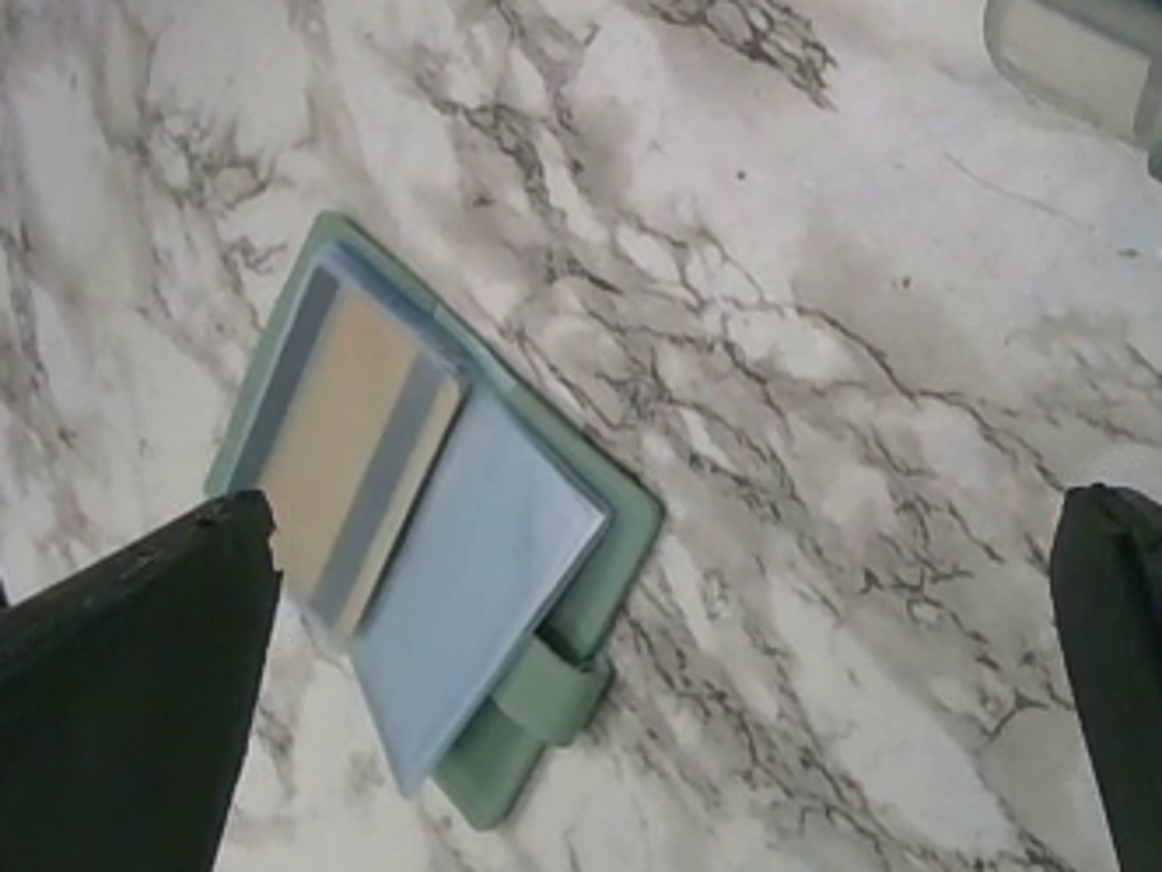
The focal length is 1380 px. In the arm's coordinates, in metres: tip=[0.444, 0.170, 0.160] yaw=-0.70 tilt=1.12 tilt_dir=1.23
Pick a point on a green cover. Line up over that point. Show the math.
Green cover: at (561, 674)
Going straight down, the gripper lands at: (1140, 520)
Gap right in the image ≈ -0.143 m
Gap up in the image ≈ -0.034 m
Image right, in the arm's axes = (cos(yaw), sin(yaw)) = (cos(-0.70), sin(-0.70)) = (0.765, -0.644)
Image up, in the arm's axes = (-sin(yaw), cos(yaw)) = (0.644, 0.765)
Move = gap right × image right + gap up × image up = -0.143 × (0.765, -0.644) + (-0.034) × (0.644, 0.765) = (-0.131, 0.066) m
New position = tip + move = (0.444, 0.170) + (-0.131, 0.066) = (0.313, 0.236) m
Distance to move = √((-0.131)² + 0.066²) = 0.147 m
Lined up already (within 0.02 m)? 0.147 ≥ 0.02, so no
